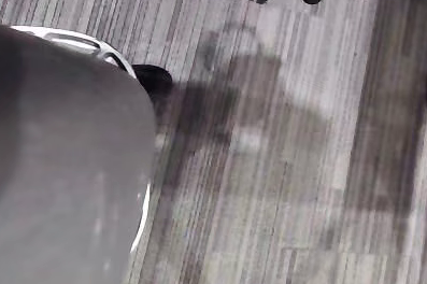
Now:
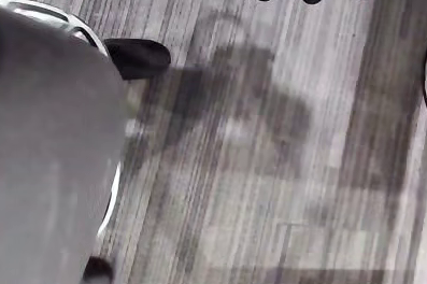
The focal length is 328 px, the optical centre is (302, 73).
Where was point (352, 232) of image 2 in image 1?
[359, 256]
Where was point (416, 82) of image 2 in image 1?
[421, 99]
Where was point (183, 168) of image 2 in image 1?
[186, 193]
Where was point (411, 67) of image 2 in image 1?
[415, 84]
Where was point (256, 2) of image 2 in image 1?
[257, 25]
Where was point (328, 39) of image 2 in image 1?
[330, 58]
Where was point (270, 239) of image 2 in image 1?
[275, 264]
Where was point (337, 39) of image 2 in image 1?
[338, 58]
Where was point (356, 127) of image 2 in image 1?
[360, 147]
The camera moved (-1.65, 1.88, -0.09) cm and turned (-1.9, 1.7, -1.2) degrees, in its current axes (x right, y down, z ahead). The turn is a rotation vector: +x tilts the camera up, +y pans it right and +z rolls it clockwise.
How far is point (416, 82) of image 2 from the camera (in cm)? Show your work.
Same point in image 1: (421, 99)
Lens distortion: small
Without the rotation = (421, 99) rotated by (1.9, -1.7, 1.2) degrees = (409, 90)
Shift in y = 90 - 82 = 8 px, too small to triangulate
Estimated depth ≈ 75.8 cm
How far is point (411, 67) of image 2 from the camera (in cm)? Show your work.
Same point in image 1: (415, 84)
Lens distortion: small
Without the rotation = (415, 84) rotated by (1.9, -1.7, 1.2) degrees = (404, 75)
Shift in y = 75 - 67 = 8 px, too small to triangulate
Estimated depth ≈ 75.3 cm
